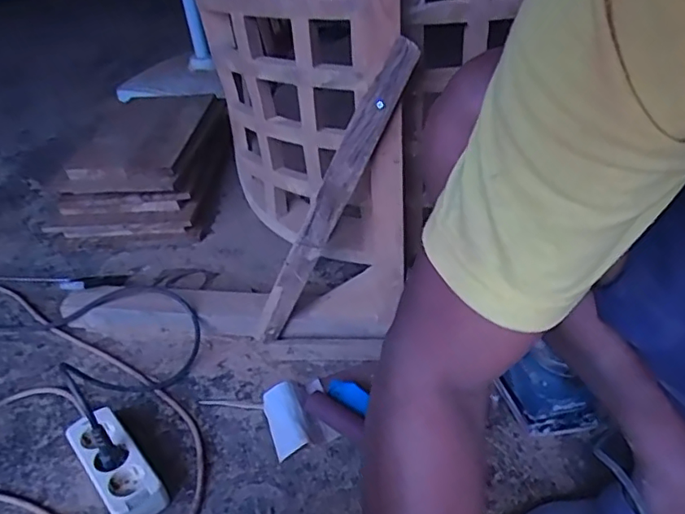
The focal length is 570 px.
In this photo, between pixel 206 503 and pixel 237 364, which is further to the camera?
pixel 237 364

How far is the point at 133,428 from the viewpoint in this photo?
2.357 ft

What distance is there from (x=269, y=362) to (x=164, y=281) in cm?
28.2

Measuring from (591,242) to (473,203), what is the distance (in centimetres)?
6.2

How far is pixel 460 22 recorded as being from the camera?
608mm

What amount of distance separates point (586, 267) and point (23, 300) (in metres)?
0.919

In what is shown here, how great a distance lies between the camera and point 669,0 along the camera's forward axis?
7.61 inches

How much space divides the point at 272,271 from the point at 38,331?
36.0 cm

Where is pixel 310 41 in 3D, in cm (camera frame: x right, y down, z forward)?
(-3.6, -24.1, 64.2)

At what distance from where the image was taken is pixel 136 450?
67.2 centimetres

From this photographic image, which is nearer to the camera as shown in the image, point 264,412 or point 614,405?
point 614,405

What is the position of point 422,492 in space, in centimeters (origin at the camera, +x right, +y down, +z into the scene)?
(4.8, 14.1, 34.0)

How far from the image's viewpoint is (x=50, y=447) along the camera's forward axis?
0.721m

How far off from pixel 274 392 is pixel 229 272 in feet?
0.985

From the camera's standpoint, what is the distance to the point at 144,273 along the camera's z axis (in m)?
0.983

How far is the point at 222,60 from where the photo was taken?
2.552ft

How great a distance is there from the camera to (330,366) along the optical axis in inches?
30.92

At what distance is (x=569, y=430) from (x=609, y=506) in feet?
0.484

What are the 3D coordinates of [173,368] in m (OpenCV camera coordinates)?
(-0.233, 0.155, 0.804)

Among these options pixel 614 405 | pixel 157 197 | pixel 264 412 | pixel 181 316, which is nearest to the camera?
pixel 614 405

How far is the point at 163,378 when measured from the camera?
795mm

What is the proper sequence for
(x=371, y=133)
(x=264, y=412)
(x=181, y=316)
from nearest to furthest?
(x=371, y=133)
(x=264, y=412)
(x=181, y=316)
